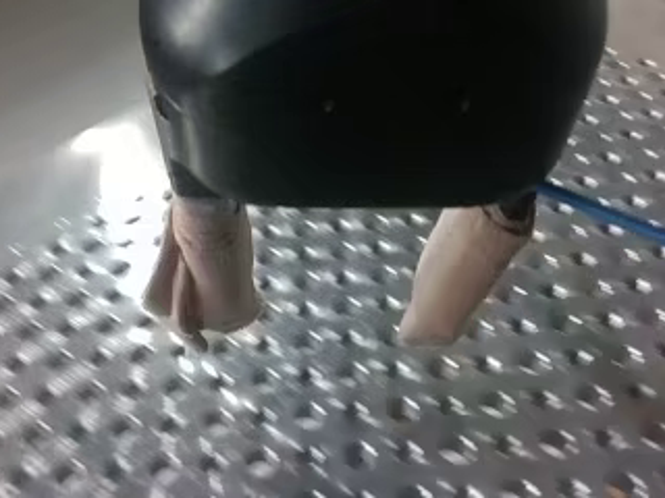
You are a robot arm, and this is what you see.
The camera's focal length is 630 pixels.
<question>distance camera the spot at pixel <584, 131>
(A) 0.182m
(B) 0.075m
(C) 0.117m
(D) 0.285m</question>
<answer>(D) 0.285m</answer>
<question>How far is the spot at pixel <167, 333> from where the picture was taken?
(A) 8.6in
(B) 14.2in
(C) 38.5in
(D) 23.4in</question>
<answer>(A) 8.6in</answer>
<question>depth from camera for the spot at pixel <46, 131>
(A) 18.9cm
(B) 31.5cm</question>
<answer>(B) 31.5cm</answer>
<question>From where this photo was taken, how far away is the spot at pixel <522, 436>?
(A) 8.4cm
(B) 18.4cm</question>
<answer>(B) 18.4cm</answer>
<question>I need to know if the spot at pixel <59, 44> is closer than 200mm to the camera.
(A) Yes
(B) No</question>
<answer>(B) No</answer>
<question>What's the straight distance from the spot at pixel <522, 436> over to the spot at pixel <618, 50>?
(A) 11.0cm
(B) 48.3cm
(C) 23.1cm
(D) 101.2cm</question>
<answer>(C) 23.1cm</answer>
